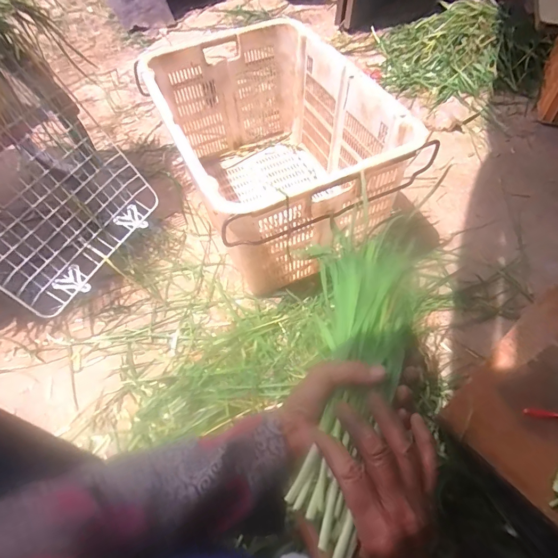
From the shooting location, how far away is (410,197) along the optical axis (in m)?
1.302

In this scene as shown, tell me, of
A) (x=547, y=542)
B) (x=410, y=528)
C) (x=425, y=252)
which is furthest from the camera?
(x=425, y=252)

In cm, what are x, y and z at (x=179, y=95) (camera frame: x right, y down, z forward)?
(-31.2, -57.7, 124.7)

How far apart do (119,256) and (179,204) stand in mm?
267

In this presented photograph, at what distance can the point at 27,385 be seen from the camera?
963 millimetres

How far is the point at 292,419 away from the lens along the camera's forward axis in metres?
0.378

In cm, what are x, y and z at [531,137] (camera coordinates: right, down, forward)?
(92.5, -52.1, 145.4)

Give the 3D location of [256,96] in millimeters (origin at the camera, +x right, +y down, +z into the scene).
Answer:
(-81, -672, 1460)

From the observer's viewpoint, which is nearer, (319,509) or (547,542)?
(319,509)

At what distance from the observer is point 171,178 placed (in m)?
1.375

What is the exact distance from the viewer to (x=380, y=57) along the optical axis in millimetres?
1787

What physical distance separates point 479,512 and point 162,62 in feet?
4.294

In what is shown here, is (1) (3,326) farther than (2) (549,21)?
No

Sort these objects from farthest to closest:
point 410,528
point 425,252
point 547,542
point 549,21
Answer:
1. point 549,21
2. point 425,252
3. point 547,542
4. point 410,528

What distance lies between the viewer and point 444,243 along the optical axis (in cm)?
117.9

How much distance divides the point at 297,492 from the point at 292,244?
25.72 inches

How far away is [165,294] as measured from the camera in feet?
3.585

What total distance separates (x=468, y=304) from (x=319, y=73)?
0.777 metres

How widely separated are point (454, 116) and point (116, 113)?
1.341 metres

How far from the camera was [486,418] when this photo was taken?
0.583 m

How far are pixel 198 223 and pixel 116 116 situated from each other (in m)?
0.701

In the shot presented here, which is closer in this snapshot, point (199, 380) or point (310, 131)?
point (199, 380)

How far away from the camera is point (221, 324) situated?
1016mm
